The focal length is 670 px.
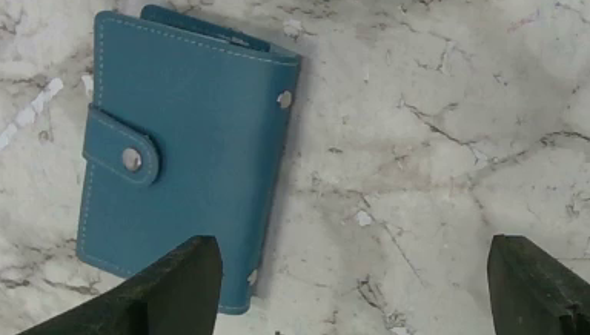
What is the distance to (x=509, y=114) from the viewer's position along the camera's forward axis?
0.21 metres

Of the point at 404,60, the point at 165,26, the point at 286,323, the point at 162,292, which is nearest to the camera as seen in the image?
the point at 162,292

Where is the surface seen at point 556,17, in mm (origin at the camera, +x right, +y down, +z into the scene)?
(82, -47, 199)

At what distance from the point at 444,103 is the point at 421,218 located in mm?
42

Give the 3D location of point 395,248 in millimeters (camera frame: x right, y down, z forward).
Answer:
(37, 30, 242)

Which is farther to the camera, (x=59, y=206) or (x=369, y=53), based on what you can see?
(x=59, y=206)

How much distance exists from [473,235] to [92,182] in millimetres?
151

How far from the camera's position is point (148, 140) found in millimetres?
257

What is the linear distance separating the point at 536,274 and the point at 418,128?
122 mm

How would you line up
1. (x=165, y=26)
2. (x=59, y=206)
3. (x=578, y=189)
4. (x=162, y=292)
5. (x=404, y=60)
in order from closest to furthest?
1. (x=162, y=292)
2. (x=578, y=189)
3. (x=404, y=60)
4. (x=165, y=26)
5. (x=59, y=206)

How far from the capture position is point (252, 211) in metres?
0.25

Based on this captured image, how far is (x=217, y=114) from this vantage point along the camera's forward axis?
0.805 ft

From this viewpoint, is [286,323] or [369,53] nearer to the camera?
[369,53]

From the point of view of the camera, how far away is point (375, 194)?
242mm

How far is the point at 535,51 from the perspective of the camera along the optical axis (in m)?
0.20

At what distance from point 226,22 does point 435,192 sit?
0.10 m

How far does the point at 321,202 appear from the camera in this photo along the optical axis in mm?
253

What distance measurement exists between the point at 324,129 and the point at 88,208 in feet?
0.34

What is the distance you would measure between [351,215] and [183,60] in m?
0.08

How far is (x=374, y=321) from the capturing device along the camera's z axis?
25.3cm

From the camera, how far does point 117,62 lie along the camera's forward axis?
0.849 feet

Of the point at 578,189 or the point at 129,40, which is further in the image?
the point at 129,40

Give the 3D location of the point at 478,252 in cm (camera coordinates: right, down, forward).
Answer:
(6.4, 3.0, 22.7)
